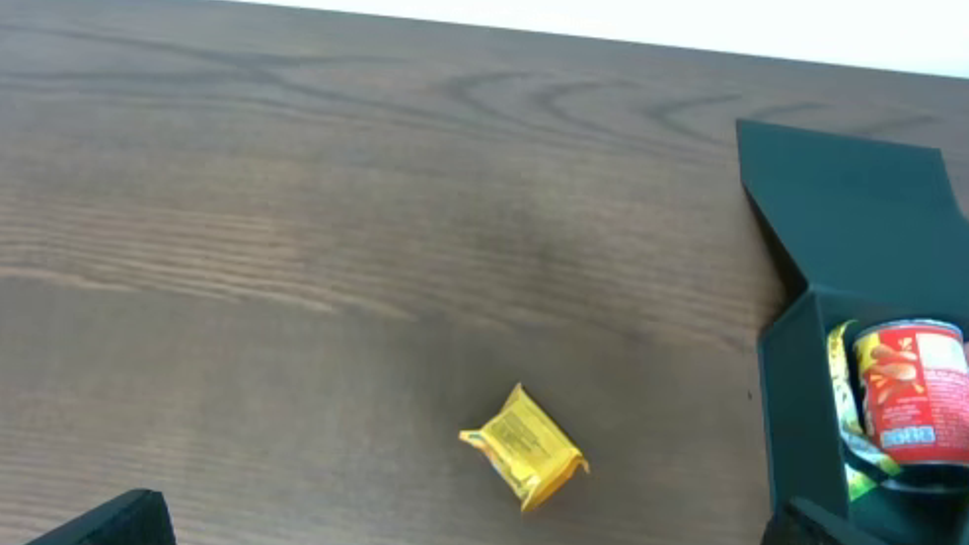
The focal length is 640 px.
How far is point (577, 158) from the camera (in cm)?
58.6
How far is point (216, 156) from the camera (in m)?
0.564
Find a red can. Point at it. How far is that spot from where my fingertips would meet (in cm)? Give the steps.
Where the fingertips would meet: at (456, 525), depth ≈ 9.5 cm
Red can: at (924, 427), depth ≈ 40.5 cm
Ahead = object depth − fingertip depth = 40.5 − 9.5 = 31.0 cm
Right of the fingertips ≈ 29.6 cm
Down from the fingertips ≈ 4.8 cm
Total distance = √(ahead² + right² + down²) = √(31.0² + 29.6² + 4.8²) = 43.1 cm
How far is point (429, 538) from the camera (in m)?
0.421
